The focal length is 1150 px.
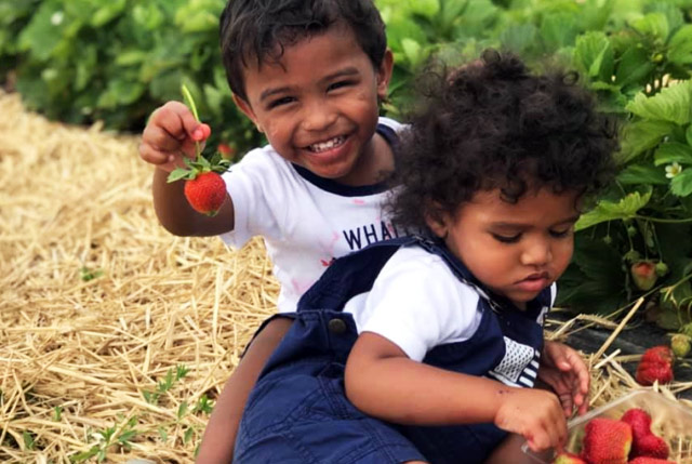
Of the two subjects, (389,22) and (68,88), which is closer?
(389,22)

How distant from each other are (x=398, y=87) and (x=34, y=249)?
1.80 meters

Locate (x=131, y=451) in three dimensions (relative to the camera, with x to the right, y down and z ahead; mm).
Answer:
(-596, 609, 3201)

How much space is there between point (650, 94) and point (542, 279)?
1488mm

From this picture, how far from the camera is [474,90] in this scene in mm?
2590

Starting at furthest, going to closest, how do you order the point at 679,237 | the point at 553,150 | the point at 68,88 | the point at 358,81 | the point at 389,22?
1. the point at 68,88
2. the point at 389,22
3. the point at 679,237
4. the point at 358,81
5. the point at 553,150

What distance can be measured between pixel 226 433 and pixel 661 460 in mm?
1059

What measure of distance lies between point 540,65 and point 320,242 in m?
0.74

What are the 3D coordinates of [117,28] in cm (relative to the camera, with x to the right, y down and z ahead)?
(-126, -112, 635)

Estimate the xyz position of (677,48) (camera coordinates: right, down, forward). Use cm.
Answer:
(106, -59, 370)

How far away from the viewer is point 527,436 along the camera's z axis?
2289 millimetres

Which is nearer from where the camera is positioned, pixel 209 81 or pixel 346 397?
pixel 346 397

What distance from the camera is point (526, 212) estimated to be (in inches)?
98.4

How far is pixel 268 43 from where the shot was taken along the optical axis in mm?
2840

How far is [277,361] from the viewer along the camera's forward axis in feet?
9.00

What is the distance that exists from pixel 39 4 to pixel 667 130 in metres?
4.90

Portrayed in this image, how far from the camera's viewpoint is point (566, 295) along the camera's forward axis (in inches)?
149

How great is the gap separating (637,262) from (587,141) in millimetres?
1207

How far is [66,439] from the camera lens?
3229mm

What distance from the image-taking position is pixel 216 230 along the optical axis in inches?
117

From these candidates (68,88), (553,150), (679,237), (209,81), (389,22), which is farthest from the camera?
(68,88)

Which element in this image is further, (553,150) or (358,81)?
(358,81)

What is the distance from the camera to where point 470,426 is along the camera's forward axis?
2.69m
